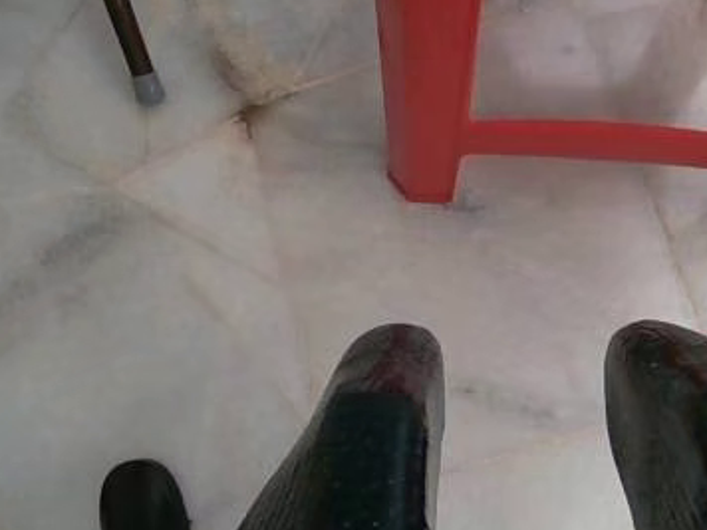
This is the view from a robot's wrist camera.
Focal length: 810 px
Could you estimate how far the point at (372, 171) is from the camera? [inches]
28.1 inches
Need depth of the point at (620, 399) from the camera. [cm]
9.3 centimetres
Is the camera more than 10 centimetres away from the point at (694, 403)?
no
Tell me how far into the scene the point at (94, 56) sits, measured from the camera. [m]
0.788 metres
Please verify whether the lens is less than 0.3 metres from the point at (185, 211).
no
